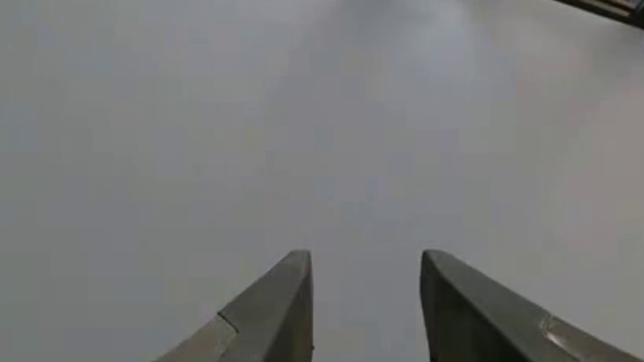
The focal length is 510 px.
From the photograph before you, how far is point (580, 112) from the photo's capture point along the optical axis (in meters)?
0.458

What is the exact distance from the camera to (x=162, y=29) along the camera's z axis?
369mm

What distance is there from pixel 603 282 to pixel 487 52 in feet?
0.929

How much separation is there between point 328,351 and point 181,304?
0.063 meters

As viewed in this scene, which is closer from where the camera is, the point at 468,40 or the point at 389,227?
the point at 389,227

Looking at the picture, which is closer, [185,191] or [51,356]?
[51,356]

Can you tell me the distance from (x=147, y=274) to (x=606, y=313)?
0.236 m

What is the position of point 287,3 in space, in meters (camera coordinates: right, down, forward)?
(-0.032, -0.160, 0.464)

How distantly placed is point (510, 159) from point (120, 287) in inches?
10.81

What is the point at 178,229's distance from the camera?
23.6 centimetres

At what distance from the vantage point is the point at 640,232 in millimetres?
339

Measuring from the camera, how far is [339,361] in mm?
208

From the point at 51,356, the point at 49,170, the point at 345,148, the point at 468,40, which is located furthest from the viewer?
the point at 468,40

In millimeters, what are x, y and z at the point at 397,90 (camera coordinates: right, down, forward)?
(58, -70, 395)

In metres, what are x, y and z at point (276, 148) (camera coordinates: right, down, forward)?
(-0.027, -0.019, 0.301)

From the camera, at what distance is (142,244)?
0.224 metres

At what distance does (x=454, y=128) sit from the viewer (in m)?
0.375

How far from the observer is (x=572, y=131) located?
0.427m

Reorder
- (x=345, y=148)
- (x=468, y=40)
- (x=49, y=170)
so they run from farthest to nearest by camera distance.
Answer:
1. (x=468, y=40)
2. (x=345, y=148)
3. (x=49, y=170)

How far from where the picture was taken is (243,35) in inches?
15.51

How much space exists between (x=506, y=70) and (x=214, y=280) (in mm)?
374

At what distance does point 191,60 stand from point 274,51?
0.229 ft

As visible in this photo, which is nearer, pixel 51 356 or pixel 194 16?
pixel 51 356
